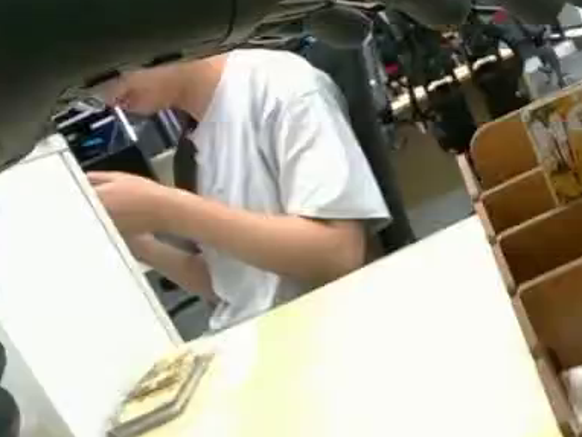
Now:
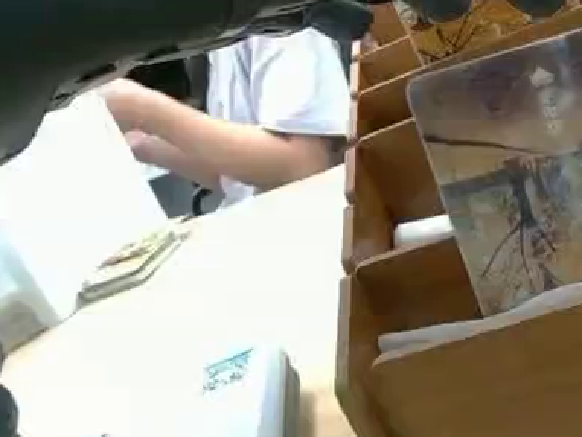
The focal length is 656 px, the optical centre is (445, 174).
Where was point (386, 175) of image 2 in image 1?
[547, 321]
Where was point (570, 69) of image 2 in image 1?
out of view
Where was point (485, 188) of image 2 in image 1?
out of view
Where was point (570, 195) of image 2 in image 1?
out of view
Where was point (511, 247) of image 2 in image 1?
out of view
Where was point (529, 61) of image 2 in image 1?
out of view
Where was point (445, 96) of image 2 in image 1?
out of view
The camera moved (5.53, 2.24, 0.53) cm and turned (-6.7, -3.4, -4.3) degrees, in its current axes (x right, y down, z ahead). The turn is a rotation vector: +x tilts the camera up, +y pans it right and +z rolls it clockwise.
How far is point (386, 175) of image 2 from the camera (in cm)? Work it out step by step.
In image 1: (547, 321)
Lens distortion: small
Without the rotation = (547, 321) rotated by (6.7, 3.4, 4.3) degrees = (576, 252)
Disparity in x = 576 - 386 = 190 px
Pixels from centre = 576 - 445 = 131 px
Depth = (focal length * move right - pixels from centre * move ahead) / disparity = (656 * 5.53 - 131 * 0.53) / 190 = (3627.68 - 69.43) / 190 = 3558.25 / 190 = 18.7 cm
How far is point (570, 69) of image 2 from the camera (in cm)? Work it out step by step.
In image 1: out of view, so can't triangulate
Depth by eye ~ 12.0 cm
